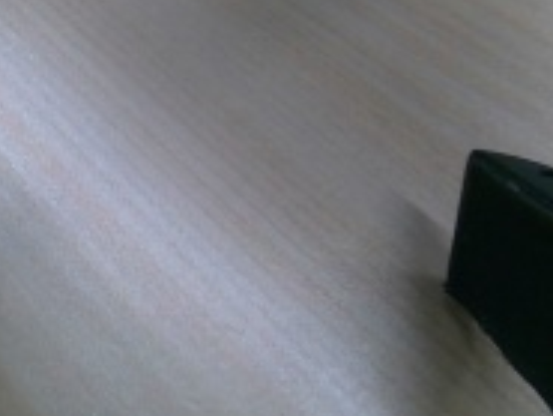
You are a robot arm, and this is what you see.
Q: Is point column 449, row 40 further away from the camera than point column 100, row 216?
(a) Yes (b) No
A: (a)
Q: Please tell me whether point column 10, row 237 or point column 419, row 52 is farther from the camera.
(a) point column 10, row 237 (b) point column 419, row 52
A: (b)
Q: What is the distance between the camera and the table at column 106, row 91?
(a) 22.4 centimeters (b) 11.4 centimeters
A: (b)
